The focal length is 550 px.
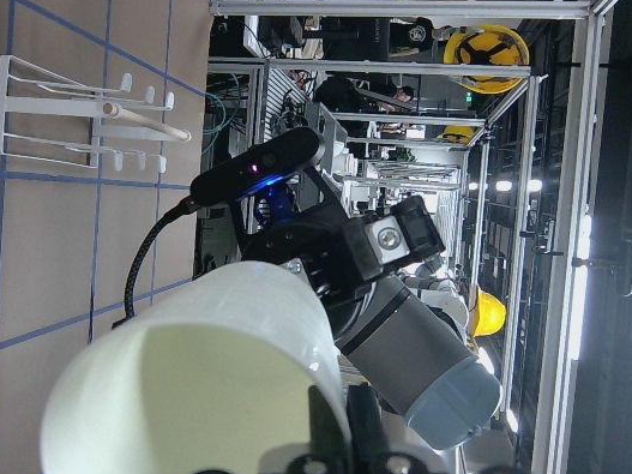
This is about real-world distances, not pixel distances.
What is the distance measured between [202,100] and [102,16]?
477 mm

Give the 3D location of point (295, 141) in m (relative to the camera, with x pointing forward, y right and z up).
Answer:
(0.336, -0.012, 0.058)

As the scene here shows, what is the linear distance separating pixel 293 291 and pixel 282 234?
112mm

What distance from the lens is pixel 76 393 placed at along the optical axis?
14.9 cm

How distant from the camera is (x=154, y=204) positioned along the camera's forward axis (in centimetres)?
119.2

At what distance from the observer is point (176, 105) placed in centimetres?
125.6

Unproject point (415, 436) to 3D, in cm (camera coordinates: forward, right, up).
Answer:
(52.7, 9.3, -18.5)

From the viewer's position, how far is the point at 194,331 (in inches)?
8.06

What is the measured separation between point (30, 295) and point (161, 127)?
12.63 inches

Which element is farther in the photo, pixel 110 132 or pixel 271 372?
pixel 110 132

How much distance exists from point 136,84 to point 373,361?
2.795 ft

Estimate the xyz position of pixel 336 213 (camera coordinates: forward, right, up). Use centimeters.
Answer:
(31.9, 1.2, 1.4)

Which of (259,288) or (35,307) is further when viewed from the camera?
(35,307)

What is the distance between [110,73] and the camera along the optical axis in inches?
38.22

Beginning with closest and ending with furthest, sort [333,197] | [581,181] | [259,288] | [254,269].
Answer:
1. [259,288]
2. [254,269]
3. [333,197]
4. [581,181]

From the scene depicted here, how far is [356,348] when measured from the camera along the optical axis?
0.424 m

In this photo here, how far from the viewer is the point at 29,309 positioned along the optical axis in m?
0.826

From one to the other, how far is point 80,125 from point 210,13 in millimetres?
638

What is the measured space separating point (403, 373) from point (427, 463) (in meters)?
0.306

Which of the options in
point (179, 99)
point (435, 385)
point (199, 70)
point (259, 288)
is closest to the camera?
point (259, 288)

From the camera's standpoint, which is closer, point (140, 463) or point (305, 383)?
point (140, 463)

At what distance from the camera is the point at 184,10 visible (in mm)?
1241

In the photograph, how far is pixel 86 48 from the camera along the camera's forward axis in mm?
896
